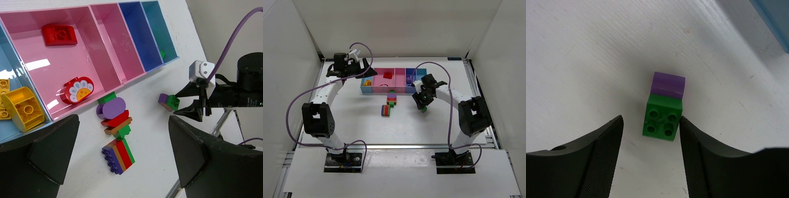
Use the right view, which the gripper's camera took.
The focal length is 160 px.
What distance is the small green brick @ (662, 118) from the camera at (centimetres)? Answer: It's about 14.2 centimetres away.
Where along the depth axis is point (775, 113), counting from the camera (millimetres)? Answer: Close to 173 millimetres.
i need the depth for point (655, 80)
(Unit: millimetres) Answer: Looks like 154 millimetres.
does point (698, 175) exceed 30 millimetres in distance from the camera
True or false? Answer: true
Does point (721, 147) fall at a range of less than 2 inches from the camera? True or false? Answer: false
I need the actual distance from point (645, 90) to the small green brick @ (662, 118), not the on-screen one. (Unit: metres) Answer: 0.046 metres or so.
